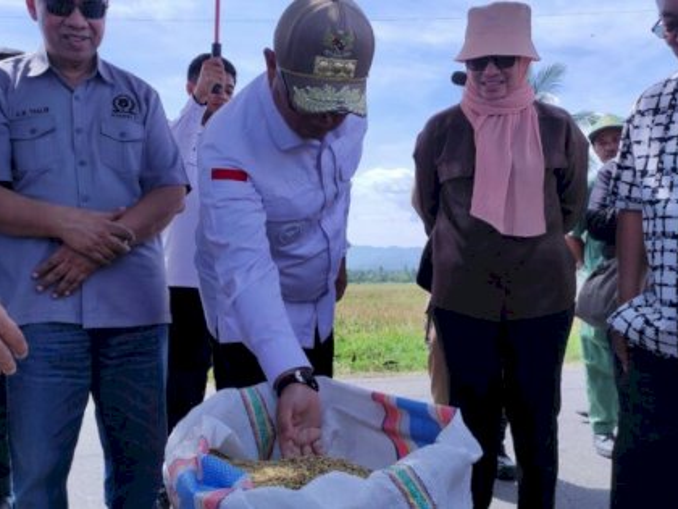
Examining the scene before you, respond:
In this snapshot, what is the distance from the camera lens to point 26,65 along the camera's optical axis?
2584 millimetres

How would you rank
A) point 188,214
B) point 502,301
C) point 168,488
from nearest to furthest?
point 168,488 < point 502,301 < point 188,214

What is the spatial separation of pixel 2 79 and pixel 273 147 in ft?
2.80

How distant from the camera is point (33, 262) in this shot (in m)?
2.45

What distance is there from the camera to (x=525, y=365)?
3.02 metres

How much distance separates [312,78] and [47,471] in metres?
1.28

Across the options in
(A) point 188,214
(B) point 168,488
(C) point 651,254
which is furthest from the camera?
(A) point 188,214

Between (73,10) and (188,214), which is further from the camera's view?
(188,214)

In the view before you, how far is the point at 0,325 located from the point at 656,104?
6.34 feet

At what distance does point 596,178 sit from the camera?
425 cm

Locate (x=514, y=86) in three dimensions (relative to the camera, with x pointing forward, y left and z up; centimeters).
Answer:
(317, -61, 58)

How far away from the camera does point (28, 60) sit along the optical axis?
2612mm

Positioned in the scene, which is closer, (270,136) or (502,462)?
(270,136)

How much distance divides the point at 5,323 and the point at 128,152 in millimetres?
1395

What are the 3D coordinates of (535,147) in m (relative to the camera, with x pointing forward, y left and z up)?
(3.12, -0.67, 0.37)

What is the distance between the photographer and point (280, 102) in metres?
2.28

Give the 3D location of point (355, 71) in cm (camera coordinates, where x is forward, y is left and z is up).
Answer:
(209, -4, 42)

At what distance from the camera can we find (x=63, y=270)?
7.93ft

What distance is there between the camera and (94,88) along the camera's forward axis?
2601 millimetres

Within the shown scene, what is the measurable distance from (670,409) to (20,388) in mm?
1740

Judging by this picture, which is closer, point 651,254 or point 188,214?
point 651,254

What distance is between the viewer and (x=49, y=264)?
95.3 inches

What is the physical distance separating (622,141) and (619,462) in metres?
0.92
